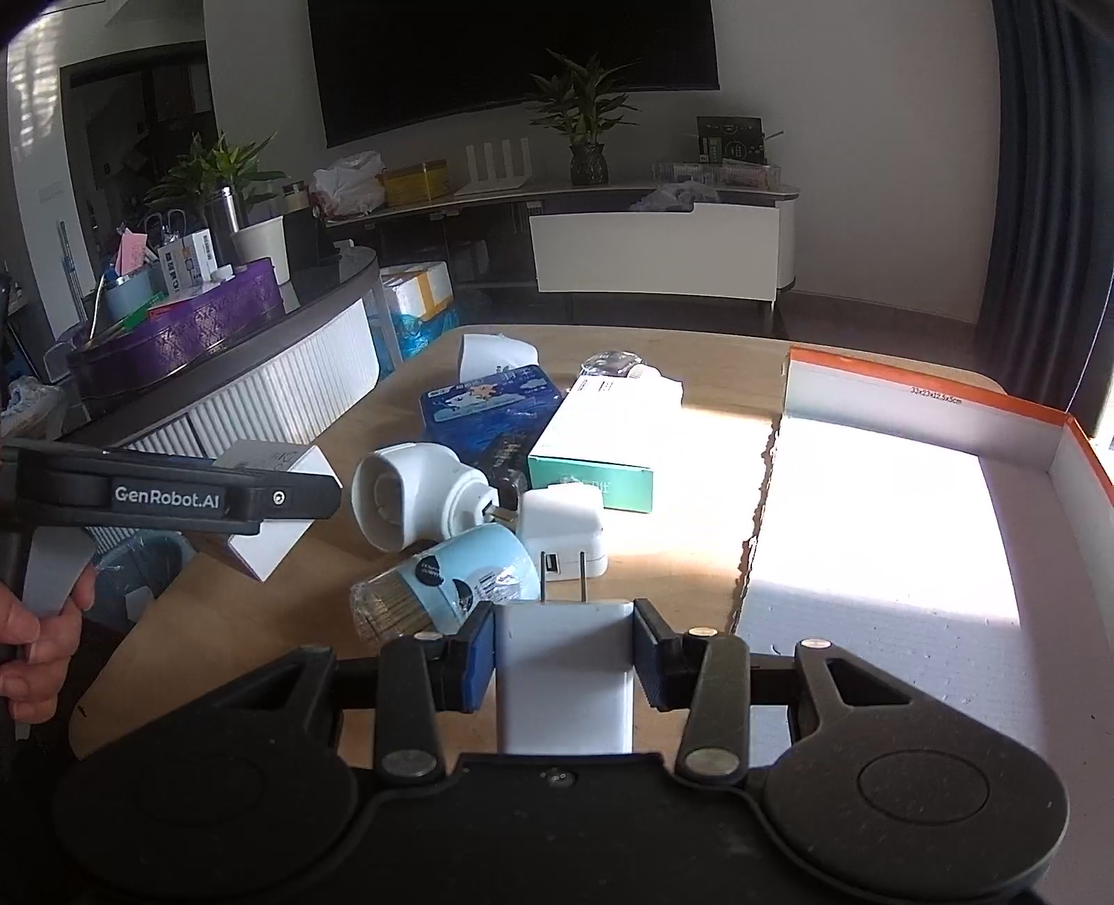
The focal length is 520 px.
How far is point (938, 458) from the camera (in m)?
0.28
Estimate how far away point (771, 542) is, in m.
0.24
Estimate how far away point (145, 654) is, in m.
0.22
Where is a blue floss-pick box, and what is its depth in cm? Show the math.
Location: (466, 416)
Endpoints: (426, 434), (563, 396)
Apparent size = sqrt((563 - 426)**2 + (434 - 396)**2) = 142 px
Real size ~ 8.8 cm
Depth = focal length * real size / apparent size = 520 * 8.8 / 142 = 32.2 cm
